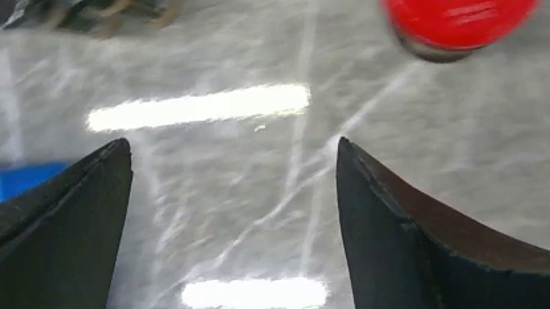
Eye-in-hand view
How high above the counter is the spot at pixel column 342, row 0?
Its height is 0 mm.

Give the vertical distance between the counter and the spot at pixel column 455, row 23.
It's 135 mm up.

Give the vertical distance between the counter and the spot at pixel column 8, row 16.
Its height is 105 mm.

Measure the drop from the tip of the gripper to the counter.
The drop is 218 mm.

